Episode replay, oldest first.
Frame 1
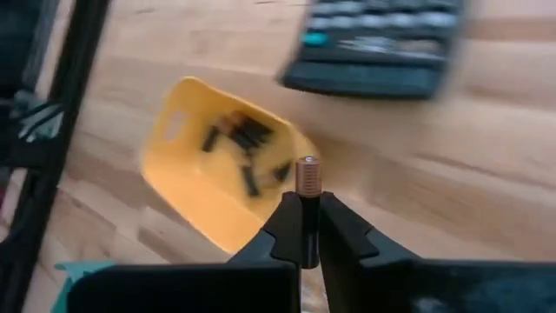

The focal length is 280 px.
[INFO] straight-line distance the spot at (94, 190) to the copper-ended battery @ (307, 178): 419 mm.
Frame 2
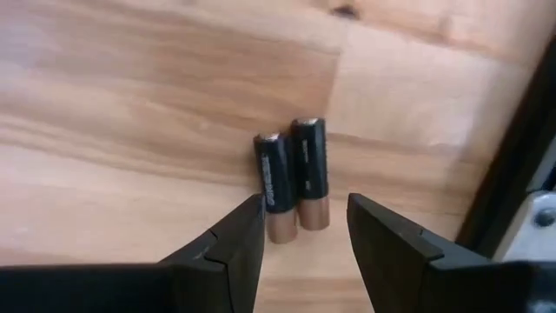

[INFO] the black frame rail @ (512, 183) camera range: 131 mm.
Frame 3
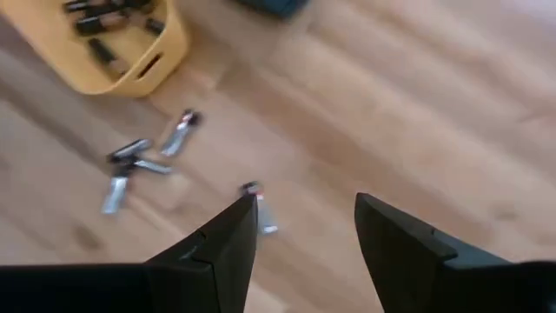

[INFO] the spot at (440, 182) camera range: 258 mm.
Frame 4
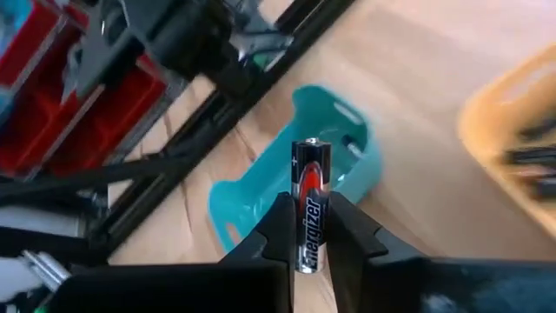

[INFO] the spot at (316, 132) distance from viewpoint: 295 mm.
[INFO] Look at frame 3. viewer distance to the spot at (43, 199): 288 mm.
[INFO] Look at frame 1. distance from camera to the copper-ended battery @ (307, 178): 99 mm.
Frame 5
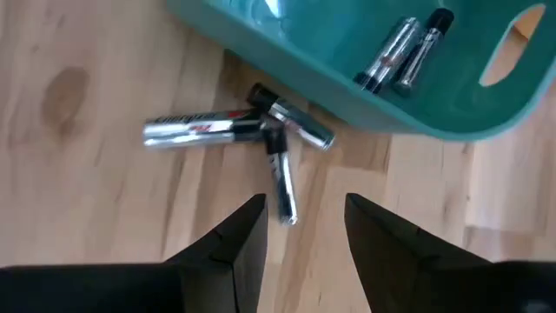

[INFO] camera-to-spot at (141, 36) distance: 130 mm.
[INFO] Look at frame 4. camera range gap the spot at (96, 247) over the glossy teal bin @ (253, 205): 129 mm.
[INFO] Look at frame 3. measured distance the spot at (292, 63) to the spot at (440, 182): 177 mm.
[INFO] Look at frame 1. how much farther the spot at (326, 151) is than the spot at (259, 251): 180 mm.
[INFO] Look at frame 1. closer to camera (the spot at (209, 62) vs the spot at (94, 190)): The spot at (209, 62).
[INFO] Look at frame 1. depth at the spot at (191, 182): 292 mm.
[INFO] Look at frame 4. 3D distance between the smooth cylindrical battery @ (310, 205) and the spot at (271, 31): 331 mm.
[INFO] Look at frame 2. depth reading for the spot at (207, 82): 115 mm.
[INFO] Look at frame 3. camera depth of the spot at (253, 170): 272 mm.
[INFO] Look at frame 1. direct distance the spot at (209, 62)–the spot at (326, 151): 181 mm.
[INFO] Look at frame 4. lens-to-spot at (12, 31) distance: 1483 mm.
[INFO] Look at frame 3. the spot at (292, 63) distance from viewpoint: 271 mm.
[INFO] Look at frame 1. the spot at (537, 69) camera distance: 180 mm.
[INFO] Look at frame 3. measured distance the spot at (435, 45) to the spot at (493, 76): 59 mm.
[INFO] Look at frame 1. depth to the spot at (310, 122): 253 mm.
